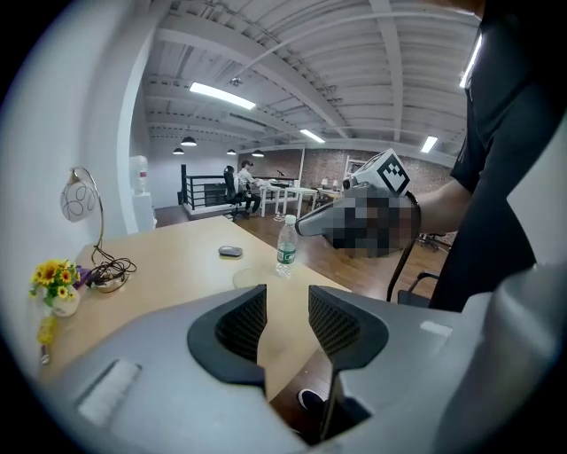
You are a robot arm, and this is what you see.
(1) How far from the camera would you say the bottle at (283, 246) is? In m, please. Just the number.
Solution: 0.435
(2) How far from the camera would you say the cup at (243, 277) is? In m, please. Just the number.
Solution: 0.339
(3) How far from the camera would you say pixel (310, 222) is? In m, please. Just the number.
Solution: 0.184
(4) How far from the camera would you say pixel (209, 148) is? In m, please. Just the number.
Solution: 4.793
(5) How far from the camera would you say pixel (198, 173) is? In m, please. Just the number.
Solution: 4.784
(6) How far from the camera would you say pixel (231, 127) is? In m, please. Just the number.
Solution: 4.028
